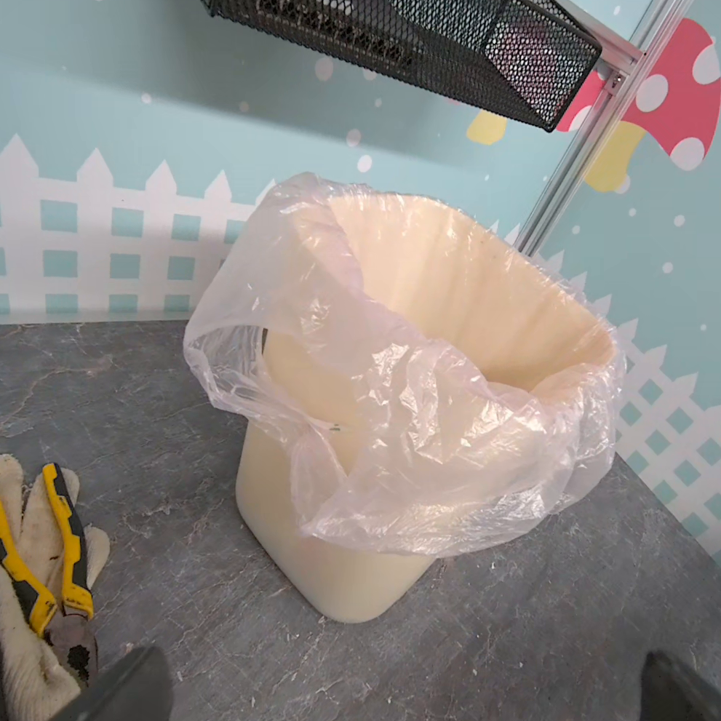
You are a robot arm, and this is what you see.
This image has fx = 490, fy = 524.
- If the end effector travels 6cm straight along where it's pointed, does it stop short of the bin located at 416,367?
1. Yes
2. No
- 1
